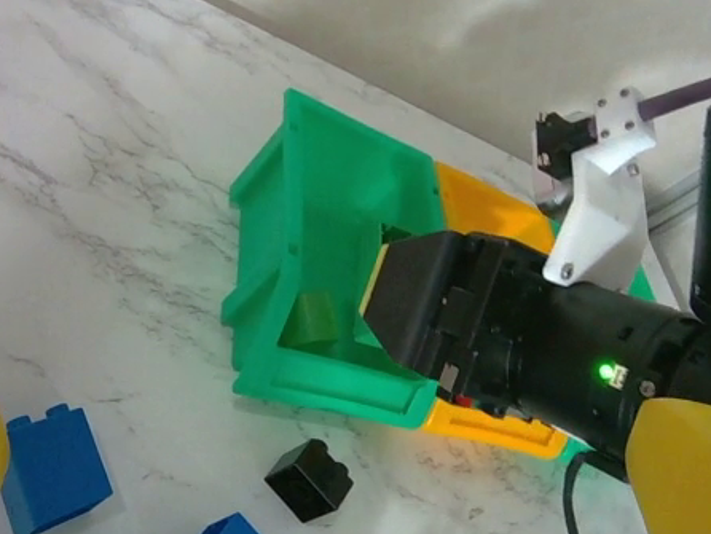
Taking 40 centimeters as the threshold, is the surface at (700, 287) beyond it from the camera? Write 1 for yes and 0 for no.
0

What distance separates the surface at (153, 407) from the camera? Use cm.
31.1

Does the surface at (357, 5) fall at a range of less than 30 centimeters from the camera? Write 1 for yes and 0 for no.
0

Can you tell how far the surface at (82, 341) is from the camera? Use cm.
30.4

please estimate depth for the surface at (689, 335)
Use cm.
19.9

